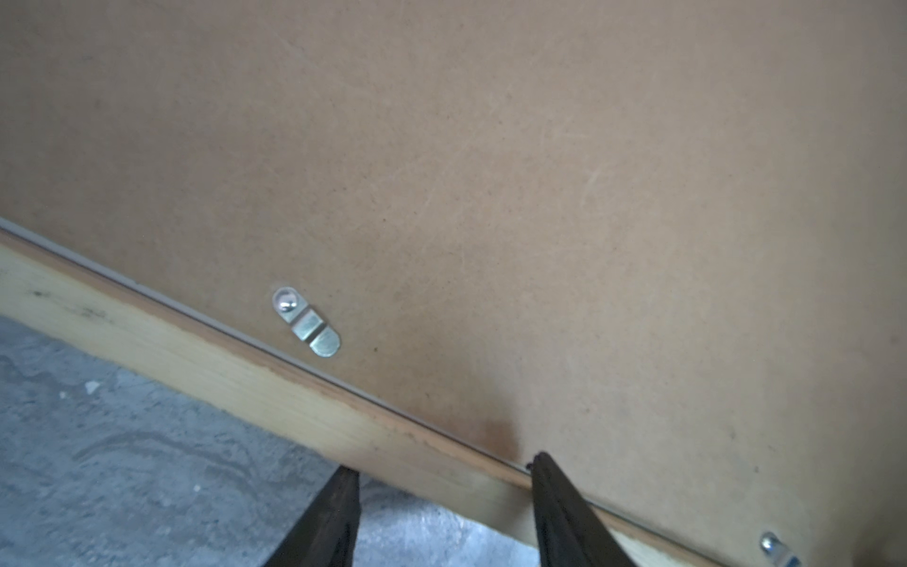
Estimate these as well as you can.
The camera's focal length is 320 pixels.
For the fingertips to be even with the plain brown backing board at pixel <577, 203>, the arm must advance 5 cm.
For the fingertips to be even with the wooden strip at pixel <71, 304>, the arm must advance 1 cm.
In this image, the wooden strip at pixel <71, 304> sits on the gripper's left.
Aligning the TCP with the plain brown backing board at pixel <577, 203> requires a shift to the right.
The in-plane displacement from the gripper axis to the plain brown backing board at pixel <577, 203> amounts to 5 cm to the right and 6 cm up.
